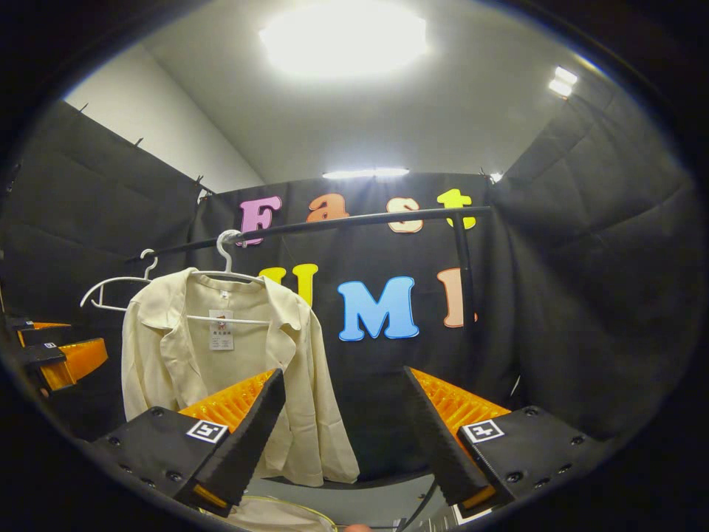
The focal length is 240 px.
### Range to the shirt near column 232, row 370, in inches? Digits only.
15.1

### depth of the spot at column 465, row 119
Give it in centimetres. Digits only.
188.3

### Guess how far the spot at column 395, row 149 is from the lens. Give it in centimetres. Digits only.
255.1

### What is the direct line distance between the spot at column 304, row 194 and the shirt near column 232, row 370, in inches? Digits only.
43.9

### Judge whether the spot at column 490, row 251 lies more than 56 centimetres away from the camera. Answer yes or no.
yes

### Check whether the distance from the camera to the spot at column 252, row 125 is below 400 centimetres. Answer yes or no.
yes

